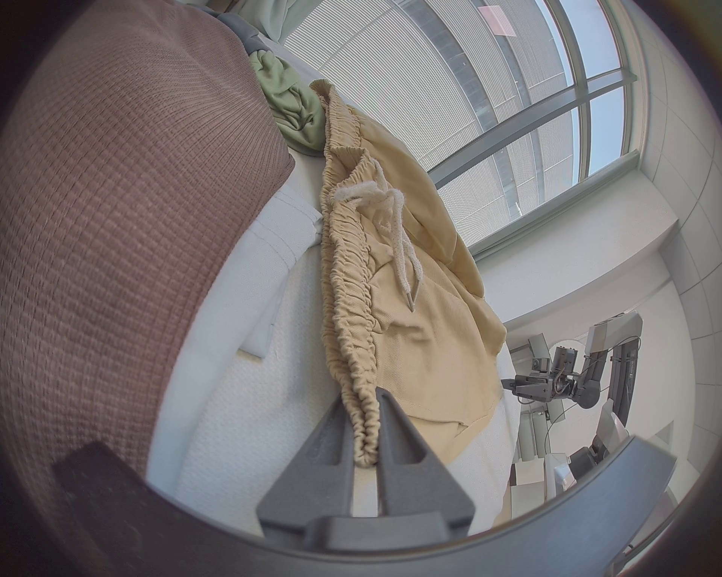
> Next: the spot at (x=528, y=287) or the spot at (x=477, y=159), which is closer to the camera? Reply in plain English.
The spot at (x=477, y=159) is closer.
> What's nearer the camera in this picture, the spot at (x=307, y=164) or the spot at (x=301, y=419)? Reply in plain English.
That would be the spot at (x=301, y=419).
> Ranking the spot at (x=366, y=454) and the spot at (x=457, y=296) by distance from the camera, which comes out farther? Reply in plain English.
It's the spot at (x=457, y=296).
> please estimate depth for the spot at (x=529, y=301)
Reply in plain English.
Around 150.2 cm.
